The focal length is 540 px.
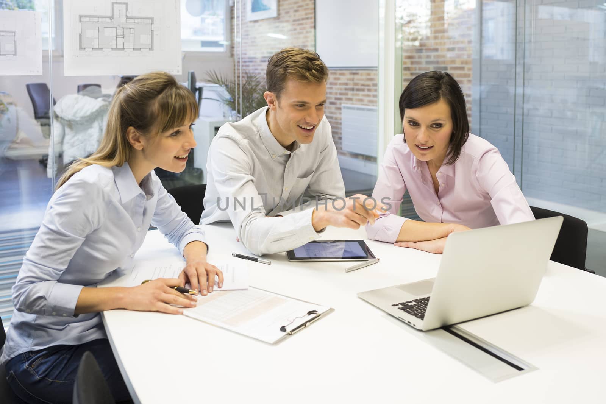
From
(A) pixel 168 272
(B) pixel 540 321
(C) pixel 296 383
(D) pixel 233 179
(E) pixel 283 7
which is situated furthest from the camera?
(E) pixel 283 7

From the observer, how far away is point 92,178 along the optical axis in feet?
4.72

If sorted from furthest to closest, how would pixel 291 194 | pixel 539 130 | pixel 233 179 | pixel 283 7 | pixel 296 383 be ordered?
pixel 283 7, pixel 539 130, pixel 291 194, pixel 233 179, pixel 296 383

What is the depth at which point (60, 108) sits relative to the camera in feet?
10.5

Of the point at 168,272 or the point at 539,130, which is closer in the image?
the point at 168,272

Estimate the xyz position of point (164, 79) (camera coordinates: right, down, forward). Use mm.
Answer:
(-410, -361, 1583)

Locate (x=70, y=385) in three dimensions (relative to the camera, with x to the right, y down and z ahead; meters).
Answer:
(-0.58, 0.46, 1.35)

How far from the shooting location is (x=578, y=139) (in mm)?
2982

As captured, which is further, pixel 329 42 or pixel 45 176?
pixel 329 42

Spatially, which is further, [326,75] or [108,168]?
[326,75]

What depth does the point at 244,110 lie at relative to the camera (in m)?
3.79

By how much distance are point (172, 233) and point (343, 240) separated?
62 centimetres

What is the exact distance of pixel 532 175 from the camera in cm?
328

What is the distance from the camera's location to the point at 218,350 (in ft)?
3.82

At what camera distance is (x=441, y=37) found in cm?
396

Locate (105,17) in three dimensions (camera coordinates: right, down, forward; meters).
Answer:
(-1.20, -1.12, 3.25)

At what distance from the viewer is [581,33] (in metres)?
2.88

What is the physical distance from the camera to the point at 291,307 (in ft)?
4.52

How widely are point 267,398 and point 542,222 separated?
752 mm

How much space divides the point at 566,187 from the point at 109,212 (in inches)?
103

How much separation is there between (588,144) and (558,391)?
91.9 inches

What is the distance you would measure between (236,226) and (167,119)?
0.50 meters

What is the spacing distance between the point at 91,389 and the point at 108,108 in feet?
9.16
